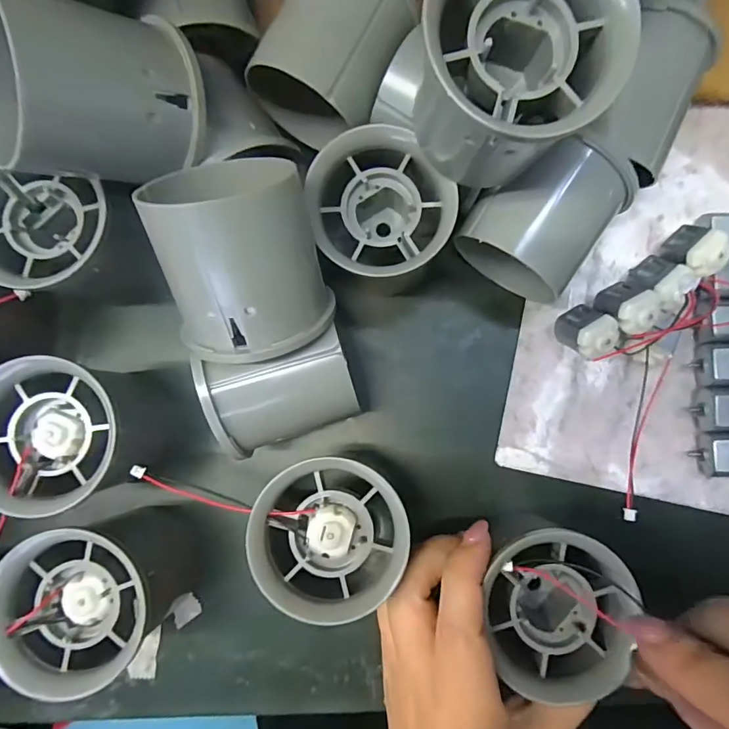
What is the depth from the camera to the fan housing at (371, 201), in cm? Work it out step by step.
Edges: (382, 124), (382, 279)
True span across the line of sight ≈ 6.6 cm
Span in pixels = 279 − 124 = 155 px
Focal length ≈ 470 px
Depth = focal length × true span ÷ span in pixels = 470 × 6.6 ÷ 155 = 20.0 cm
